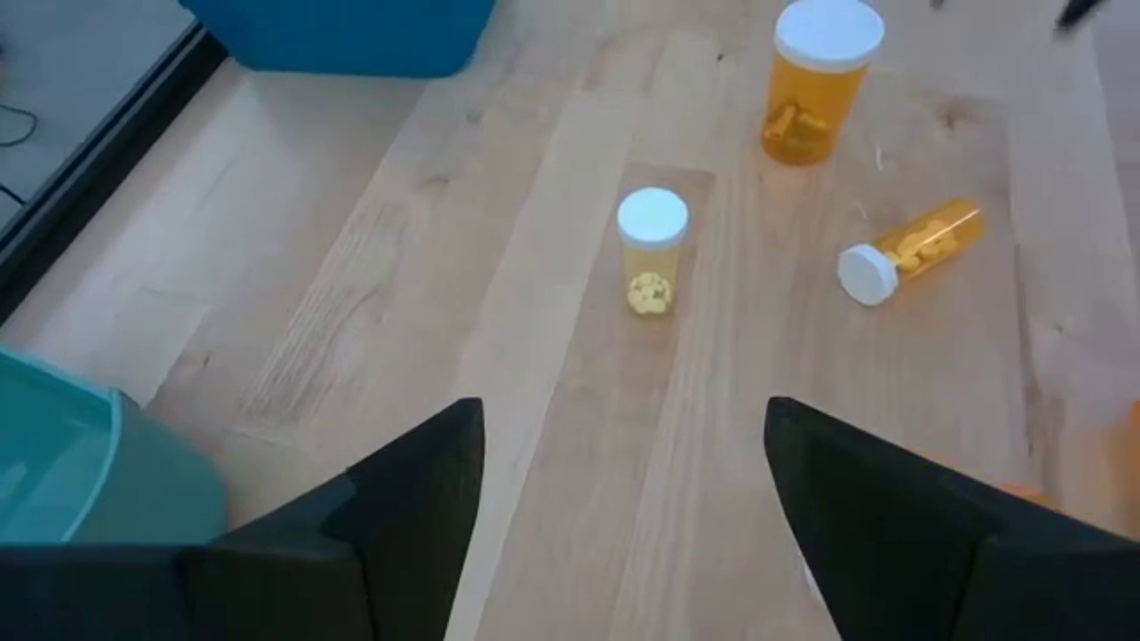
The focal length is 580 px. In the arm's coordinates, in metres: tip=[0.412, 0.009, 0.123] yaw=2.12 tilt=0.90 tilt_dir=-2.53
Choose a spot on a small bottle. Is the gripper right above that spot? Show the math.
Small bottle: pixel (880, 264)
Going straight down, the gripper lands at: (629, 552)
Gap right in the picture ≈ 0.109 m
Gap up in the picture ≈ 0.105 m
Picture right, in the arm's axes = (cos(yaw), sin(yaw)) = (cos(2.12), sin(2.12)) = (-0.522, 0.853)
Picture up, in the arm's axes = (-sin(yaw), cos(yaw)) = (-0.853, -0.522)
Move = gap right * picture right + gap up * picture up = 0.109 * (-0.522, 0.853) + 0.105 * (-0.853, -0.522) = (-0.146, 0.038) m
Goal = tip + move = (0.412, 0.009) + (-0.146, 0.038) = (0.266, 0.047) m
Distance to move = sqrt((-0.146)^2 + 0.038^2) = 0.151 m
Lined up (within 0.02 m)? 0.151 >= 0.02, so no
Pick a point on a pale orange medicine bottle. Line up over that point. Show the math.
Pale orange medicine bottle: pixel (829, 29)
Going straight down, the gripper lands at: (629, 552)
Gap right in the picture ≈ 0.098 m
Gap up in the picture ≈ 0.203 m
Picture right, in the arm's axes = (cos(yaw), sin(yaw)) = (cos(2.12), sin(2.12)) = (-0.522, 0.853)
Picture up, in the arm's axes = (-sin(yaw), cos(yaw)) = (-0.853, -0.522)
Move = gap right * picture right + gap up * picture up = 0.098 * (-0.522, 0.853) + 0.203 * (-0.853, -0.522) = (-0.224, -0.022) m
Goal = tip + move = (0.412, 0.009) + (-0.224, -0.022) = (0.188, -0.013) m
Distance to move = sqrt((-0.224)^2 + (-0.022)^2) = 0.225 m
Lined up already (within 0.02 m)? 0.225 >= 0.02, so no
